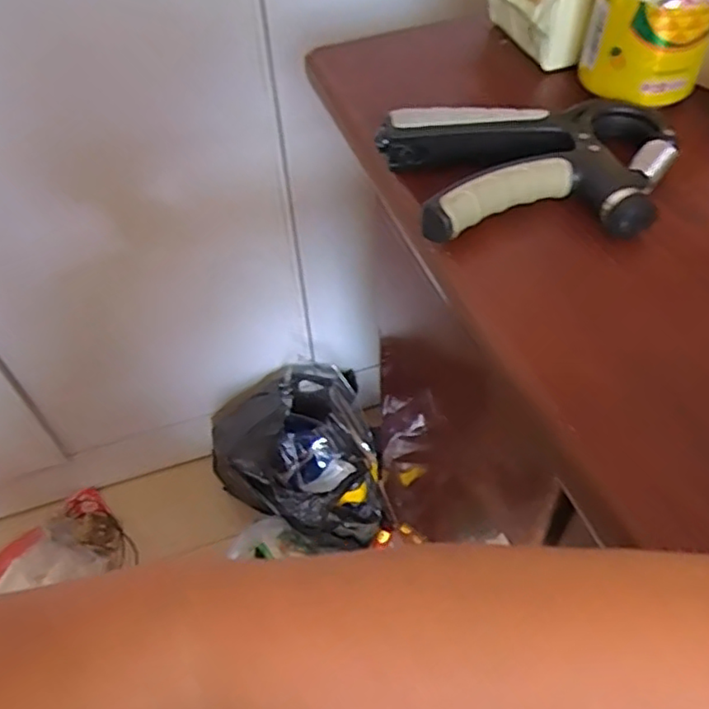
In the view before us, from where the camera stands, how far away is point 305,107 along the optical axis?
68.2cm

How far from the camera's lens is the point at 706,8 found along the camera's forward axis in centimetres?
32.2

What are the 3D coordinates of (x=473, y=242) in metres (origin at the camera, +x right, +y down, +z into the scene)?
(0.059, -0.055, 0.317)

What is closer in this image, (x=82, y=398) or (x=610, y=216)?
(x=610, y=216)

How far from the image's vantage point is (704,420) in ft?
0.902

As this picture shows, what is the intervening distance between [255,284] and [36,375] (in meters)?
0.419

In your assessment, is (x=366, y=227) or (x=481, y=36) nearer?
(x=481, y=36)

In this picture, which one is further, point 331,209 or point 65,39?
point 331,209

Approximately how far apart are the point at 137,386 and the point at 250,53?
0.575 metres

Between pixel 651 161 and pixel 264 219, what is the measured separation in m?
0.589

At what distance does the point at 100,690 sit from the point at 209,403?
883 mm

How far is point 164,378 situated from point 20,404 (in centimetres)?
24.2

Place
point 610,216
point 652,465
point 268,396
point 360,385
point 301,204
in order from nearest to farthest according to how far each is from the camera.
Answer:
point 652,465, point 610,216, point 301,204, point 268,396, point 360,385

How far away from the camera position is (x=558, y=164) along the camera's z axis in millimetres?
312

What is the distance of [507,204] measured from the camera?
1.023 ft

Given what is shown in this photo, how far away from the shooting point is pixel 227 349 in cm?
97.1

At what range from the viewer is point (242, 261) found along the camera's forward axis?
0.906 metres

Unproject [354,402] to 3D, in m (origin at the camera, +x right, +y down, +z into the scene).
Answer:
(0.001, 0.076, 1.014)

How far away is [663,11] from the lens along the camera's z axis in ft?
1.071

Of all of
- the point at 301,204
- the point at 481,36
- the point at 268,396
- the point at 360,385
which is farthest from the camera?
the point at 360,385

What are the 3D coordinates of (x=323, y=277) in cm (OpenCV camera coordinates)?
(-4.2, -10.4, 86.5)

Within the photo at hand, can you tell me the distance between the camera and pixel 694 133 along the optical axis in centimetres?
37.0

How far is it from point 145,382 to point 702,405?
87.7 cm
